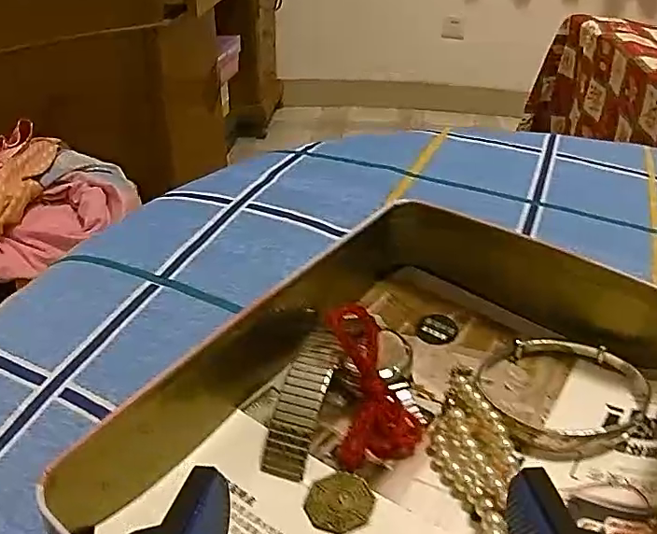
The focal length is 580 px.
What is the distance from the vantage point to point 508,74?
210.8 cm

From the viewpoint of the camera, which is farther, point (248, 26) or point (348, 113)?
point (348, 113)

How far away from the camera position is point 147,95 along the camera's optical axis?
3.524 feet

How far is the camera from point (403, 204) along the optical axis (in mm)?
253

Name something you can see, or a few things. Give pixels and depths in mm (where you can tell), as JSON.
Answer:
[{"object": "silver bangle", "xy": [584, 369]}, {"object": "pearl necklace", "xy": [482, 471]}, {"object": "brass octagon charm", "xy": [339, 501], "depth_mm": 176}, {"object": "open tin box", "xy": [556, 266], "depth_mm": 223}, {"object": "red cord", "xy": [374, 406]}, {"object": "metal watch band", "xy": [300, 415]}]

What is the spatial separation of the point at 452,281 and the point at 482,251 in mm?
25

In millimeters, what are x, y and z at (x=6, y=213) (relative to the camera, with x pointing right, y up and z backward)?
(-591, 112, -934)

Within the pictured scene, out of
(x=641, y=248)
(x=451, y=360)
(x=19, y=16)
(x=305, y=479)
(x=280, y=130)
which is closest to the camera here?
(x=305, y=479)

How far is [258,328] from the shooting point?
0.648 feet

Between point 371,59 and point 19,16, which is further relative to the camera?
point 371,59

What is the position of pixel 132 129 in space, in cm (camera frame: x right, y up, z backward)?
(-40.6, 29.0, -111.9)

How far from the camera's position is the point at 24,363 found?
0.725ft

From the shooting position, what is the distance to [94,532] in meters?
0.157

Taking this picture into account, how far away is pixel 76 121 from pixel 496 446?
1165 millimetres

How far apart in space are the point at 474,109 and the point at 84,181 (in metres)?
1.607

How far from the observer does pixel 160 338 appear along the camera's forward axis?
236 millimetres

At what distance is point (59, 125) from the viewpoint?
1116 mm

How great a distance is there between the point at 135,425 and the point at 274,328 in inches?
2.57
